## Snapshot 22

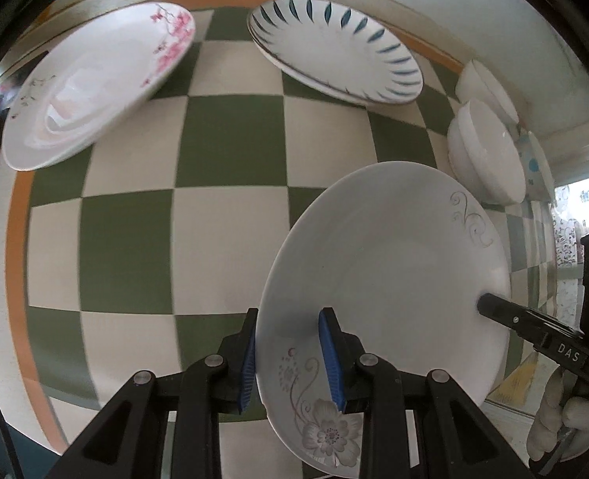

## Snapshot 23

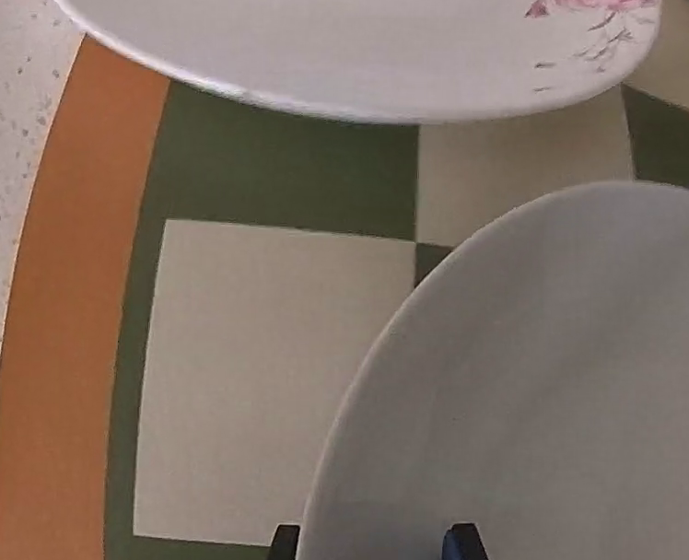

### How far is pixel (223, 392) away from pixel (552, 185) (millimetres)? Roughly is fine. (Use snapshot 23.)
120 millimeters

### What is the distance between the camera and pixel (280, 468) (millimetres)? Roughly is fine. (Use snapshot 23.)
137 millimeters

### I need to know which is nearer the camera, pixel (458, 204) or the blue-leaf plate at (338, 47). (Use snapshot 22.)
pixel (458, 204)

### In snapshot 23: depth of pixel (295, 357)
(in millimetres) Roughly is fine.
146 millimeters

